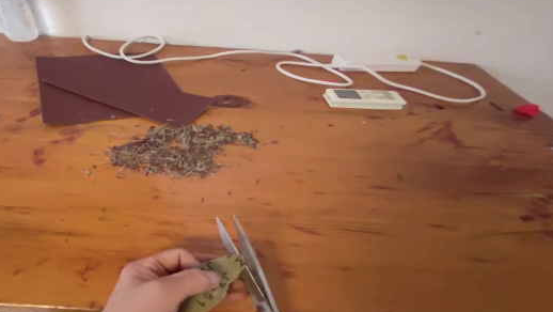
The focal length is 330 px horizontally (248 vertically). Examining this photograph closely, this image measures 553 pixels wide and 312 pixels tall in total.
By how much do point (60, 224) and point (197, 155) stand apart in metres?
0.196

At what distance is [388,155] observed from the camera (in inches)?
20.16

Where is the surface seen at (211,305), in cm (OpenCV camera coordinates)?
(-4.6, 14.4, 22.8)

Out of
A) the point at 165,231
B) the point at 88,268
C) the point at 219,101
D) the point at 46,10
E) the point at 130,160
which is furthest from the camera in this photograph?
the point at 46,10

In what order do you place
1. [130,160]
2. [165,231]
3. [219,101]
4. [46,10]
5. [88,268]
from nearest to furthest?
[88,268], [165,231], [130,160], [219,101], [46,10]

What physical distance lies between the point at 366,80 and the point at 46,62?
578 millimetres

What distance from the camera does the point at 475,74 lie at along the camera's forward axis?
2.646 feet

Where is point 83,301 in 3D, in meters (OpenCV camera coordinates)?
(-0.157, 0.161, 0.235)

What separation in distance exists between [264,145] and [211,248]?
8.46 inches

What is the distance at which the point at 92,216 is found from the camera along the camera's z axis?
304 millimetres

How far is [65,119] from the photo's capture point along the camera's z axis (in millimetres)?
420

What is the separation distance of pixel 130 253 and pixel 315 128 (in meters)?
0.354

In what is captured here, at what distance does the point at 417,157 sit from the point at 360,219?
0.181 meters

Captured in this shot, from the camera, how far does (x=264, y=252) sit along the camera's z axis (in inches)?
12.85

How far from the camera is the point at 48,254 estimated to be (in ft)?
0.846

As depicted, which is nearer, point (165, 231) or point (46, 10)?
point (165, 231)

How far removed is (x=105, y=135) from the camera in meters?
0.415

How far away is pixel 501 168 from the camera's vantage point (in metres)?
0.543

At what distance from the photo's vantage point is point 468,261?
38.6cm

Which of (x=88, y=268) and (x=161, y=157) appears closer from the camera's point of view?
(x=88, y=268)

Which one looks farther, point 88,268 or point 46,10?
point 46,10

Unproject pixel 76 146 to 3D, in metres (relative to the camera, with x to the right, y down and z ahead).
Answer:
(-0.253, -0.020, 0.383)

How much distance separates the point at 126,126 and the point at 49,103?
0.442ft
